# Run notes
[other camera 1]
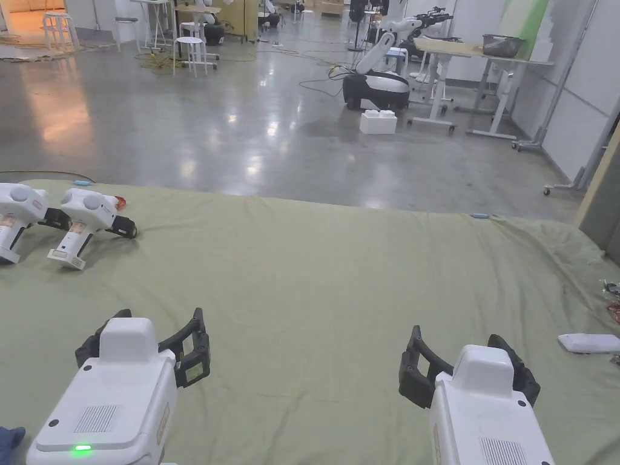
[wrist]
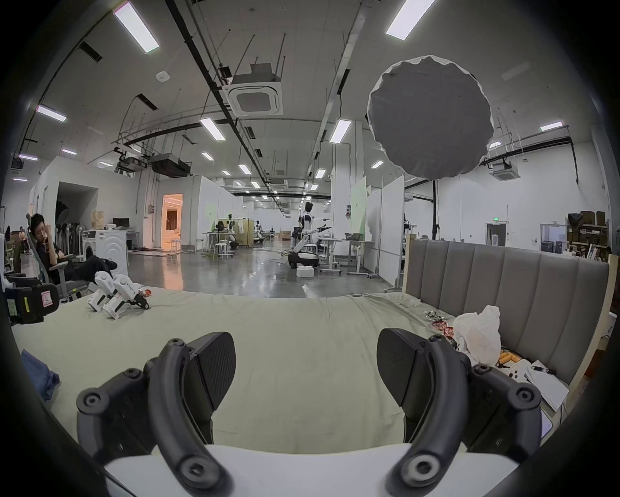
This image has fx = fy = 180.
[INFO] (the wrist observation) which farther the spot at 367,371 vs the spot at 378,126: spot at 378,126
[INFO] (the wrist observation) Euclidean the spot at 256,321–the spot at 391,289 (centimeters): 239.0
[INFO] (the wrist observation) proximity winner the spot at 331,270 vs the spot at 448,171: spot at 448,171
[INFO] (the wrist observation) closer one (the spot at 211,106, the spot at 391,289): spot at 391,289
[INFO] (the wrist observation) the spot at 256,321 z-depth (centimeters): 70.0
